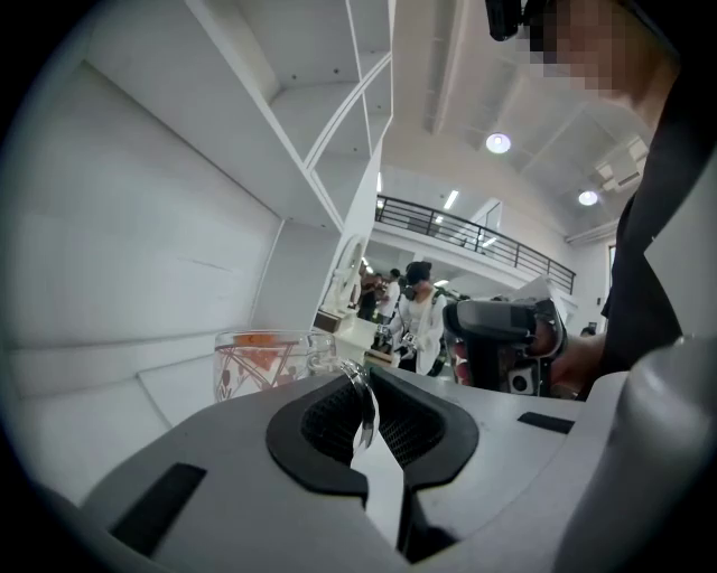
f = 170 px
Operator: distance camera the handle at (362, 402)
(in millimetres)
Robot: 91 millimeters
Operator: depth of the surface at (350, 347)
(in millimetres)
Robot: 1102 millimeters
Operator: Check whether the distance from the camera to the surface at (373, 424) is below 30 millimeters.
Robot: No
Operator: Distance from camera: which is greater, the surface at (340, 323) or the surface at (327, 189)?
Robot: The surface at (340, 323)
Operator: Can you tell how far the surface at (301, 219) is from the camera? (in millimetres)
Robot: 525 millimeters
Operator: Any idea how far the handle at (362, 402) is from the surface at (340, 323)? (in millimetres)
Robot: 1182 millimeters
